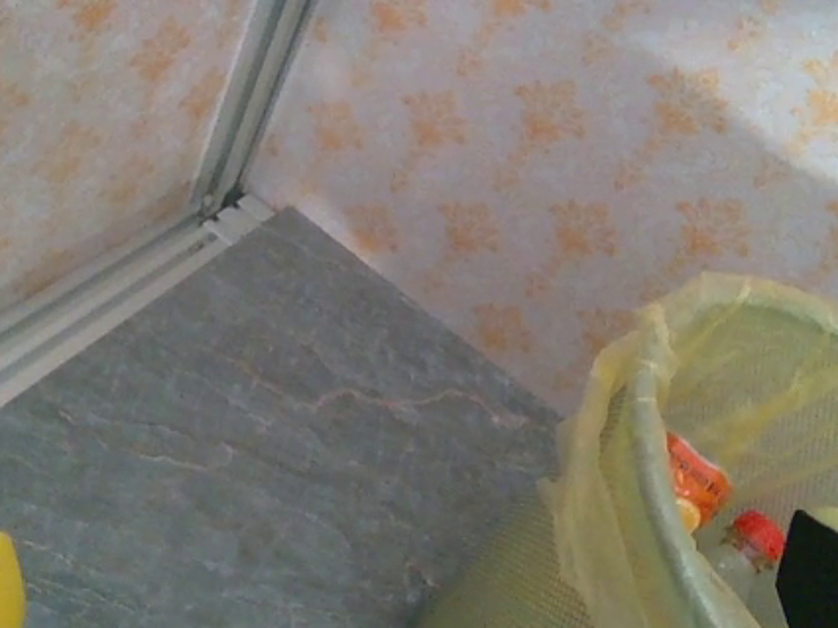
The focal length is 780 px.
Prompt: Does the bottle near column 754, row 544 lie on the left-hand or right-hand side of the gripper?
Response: right

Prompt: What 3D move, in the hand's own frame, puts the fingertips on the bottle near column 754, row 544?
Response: right 8.3 inches, then down 10.7 inches, then forward 10.6 inches

